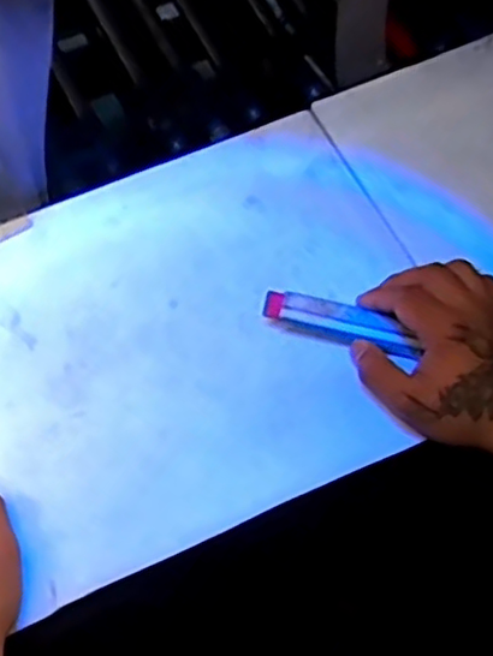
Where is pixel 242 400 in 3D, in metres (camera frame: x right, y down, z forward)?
(-0.003, 0.053, 0.555)

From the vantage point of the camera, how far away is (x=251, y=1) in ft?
2.636

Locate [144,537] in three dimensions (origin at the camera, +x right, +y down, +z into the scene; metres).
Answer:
(-0.070, 0.143, 0.511)

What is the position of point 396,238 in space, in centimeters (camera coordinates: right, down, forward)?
(11.8, -6.9, 62.8)

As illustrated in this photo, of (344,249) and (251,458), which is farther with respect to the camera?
(344,249)

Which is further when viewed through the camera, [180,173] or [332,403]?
[180,173]

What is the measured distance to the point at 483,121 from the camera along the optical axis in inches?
26.23

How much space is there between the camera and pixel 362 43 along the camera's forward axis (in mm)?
660

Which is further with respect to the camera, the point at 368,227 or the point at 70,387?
the point at 368,227

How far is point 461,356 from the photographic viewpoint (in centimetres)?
50.9

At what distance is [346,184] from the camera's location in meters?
0.645

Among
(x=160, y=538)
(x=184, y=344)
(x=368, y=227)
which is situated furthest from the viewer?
(x=368, y=227)

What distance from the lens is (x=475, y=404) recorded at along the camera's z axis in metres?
0.510

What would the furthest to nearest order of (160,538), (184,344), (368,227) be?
(368,227) → (184,344) → (160,538)

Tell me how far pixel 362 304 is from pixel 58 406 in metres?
0.234

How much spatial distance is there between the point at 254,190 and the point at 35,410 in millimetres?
248

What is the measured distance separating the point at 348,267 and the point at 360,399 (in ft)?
0.362

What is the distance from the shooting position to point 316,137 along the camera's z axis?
661mm

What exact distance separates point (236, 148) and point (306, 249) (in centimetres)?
10.8

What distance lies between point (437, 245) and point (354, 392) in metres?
0.146

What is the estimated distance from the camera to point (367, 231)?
62.8cm

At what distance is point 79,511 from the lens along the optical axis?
0.513 m

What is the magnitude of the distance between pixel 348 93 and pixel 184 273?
0.742 feet
